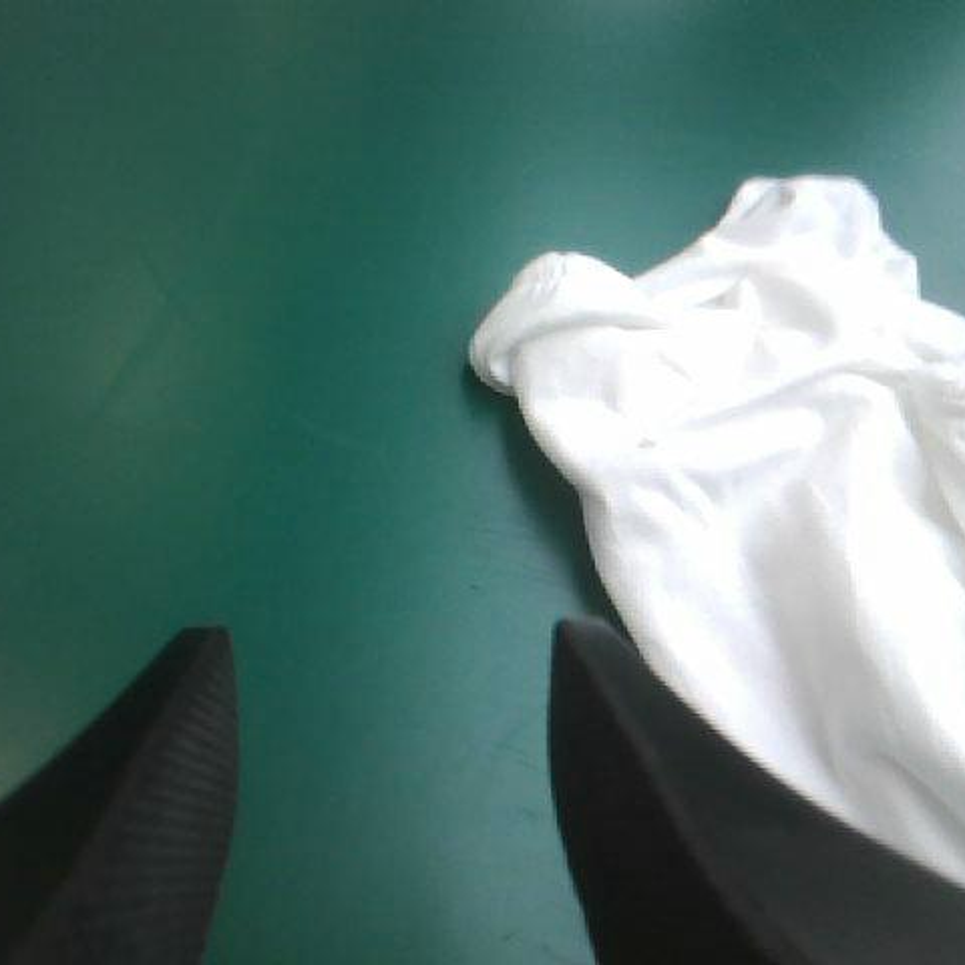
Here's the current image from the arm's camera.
(1) from the fingertips, is the T-shirt at <797, 503> under 130mm away
Yes or no?
Solution: No.
